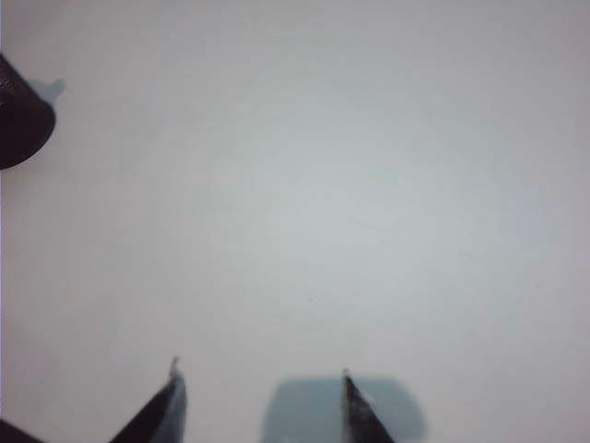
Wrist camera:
whether pixel [438, 178] is farther from the viewer than pixel [101, 137]
Reply YES or NO. Answer: NO
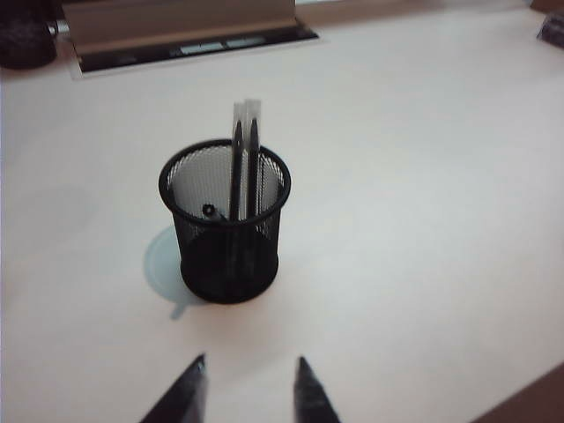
whether pixel [385, 352] is farther from the viewer than pixel [505, 59]
Reply YES or NO. Answer: NO
